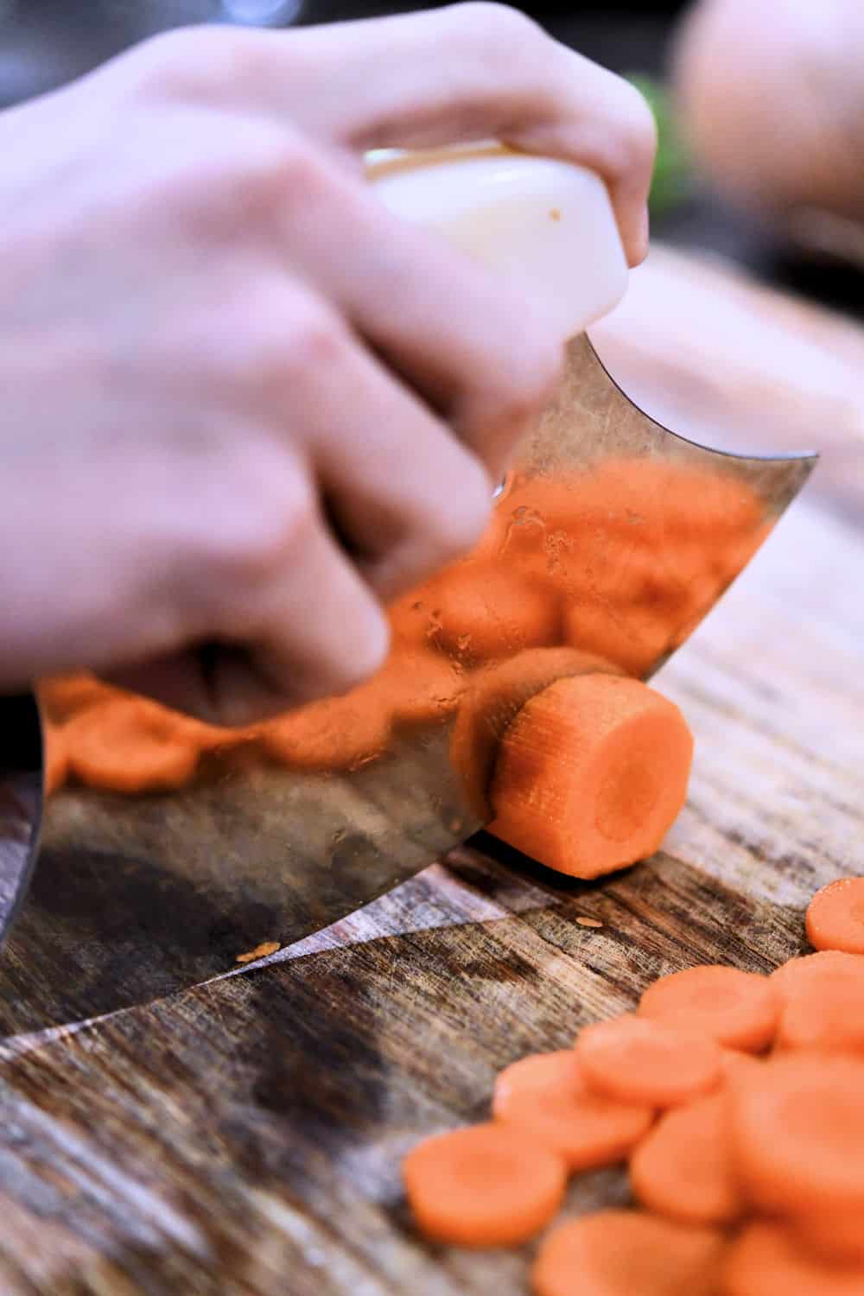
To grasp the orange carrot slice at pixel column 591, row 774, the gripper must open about 30 mm.
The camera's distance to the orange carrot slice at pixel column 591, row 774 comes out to 322 mm.
